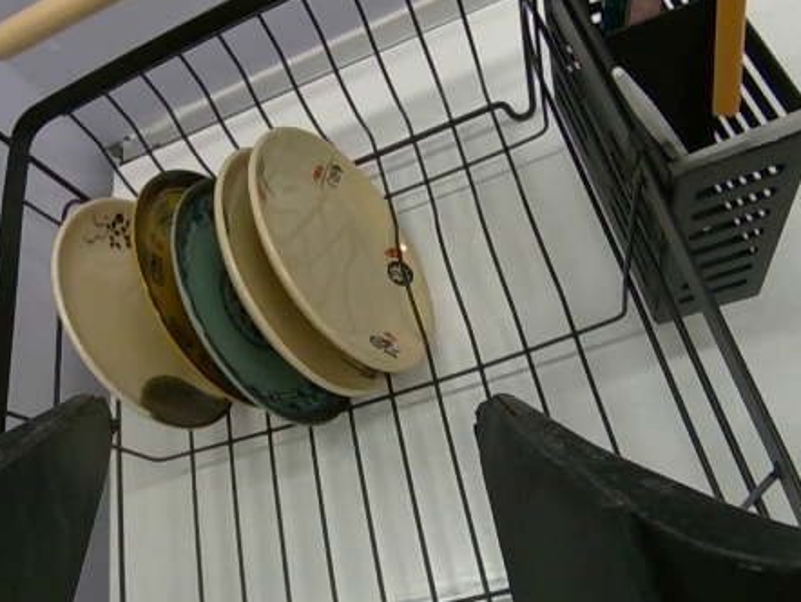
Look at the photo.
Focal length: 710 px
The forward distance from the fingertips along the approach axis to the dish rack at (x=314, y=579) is 0.06 m.
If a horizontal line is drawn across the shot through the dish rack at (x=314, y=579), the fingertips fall above it.
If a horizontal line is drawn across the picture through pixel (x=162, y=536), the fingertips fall above it.
